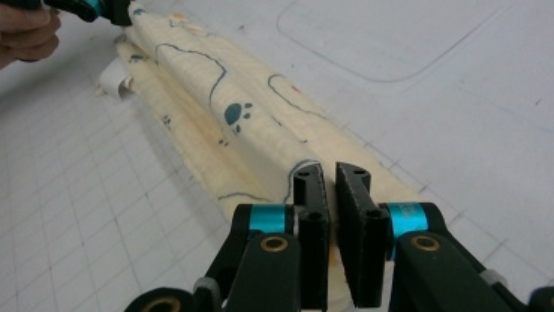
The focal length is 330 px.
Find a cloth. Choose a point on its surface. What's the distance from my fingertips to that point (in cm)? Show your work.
Where the fingertips would meet: pixel (320, 198), depth ≈ 11.2 cm
Cloth: pixel (249, 131), depth ≈ 12.9 cm
Forward = object depth − fingertip depth = 12.9 − 11.2 = 1.7 cm
Right of the fingertips ≈ -2.7 cm
Down from the fingertips ≈ -2.6 cm
Total distance = √(forward² + right² + down²) = √(1.7² + (-2.7)² + (-2.6)²) = 4.1 cm
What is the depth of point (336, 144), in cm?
15.9
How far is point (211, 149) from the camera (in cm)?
20.0
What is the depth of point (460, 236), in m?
0.14
